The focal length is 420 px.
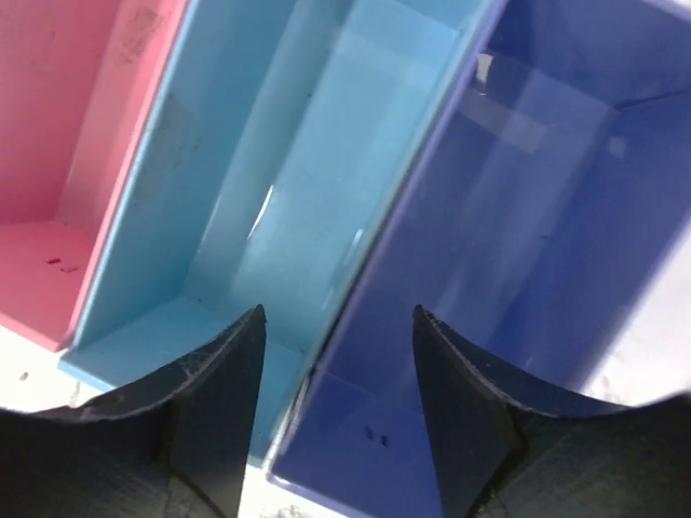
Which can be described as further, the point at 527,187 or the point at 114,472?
the point at 527,187

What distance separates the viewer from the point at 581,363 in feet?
0.458

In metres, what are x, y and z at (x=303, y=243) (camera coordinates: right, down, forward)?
(-0.018, -0.008, 0.194)

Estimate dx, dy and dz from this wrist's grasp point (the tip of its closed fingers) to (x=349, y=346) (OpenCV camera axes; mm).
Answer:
(5, 21, 52)

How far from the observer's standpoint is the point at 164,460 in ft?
0.214

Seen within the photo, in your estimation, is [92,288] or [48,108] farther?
[48,108]

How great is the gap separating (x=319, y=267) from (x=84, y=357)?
3.85 inches

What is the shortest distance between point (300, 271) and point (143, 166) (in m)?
0.084

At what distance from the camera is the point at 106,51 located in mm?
187

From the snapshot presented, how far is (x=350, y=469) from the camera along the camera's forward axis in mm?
154

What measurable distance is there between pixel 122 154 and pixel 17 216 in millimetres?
54

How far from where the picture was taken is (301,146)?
18.6cm

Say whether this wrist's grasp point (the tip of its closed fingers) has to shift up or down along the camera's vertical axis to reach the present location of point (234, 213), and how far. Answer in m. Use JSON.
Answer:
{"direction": "up", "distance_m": 0.042}

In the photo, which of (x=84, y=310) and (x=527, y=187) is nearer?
(x=84, y=310)

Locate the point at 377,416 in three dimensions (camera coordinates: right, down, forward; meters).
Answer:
(0.015, 0.071, 0.191)

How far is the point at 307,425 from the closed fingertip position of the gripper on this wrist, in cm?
4.7

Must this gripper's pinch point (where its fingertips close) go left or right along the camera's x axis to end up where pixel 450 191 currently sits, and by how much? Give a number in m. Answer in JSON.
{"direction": "right", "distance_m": 0.049}

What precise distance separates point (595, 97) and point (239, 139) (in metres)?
0.150

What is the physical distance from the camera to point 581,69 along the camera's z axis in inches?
6.15

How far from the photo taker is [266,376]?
18.0cm

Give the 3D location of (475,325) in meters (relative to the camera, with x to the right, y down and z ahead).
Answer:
(0.060, 0.030, 0.193)

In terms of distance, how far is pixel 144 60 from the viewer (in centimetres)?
18.6

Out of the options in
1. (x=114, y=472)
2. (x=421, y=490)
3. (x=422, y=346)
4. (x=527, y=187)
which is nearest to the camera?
(x=114, y=472)

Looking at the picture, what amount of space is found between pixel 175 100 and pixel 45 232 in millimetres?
108

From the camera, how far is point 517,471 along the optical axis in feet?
0.200

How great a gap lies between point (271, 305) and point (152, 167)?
86 millimetres

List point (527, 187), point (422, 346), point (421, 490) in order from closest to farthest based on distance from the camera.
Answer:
1. point (422, 346)
2. point (421, 490)
3. point (527, 187)
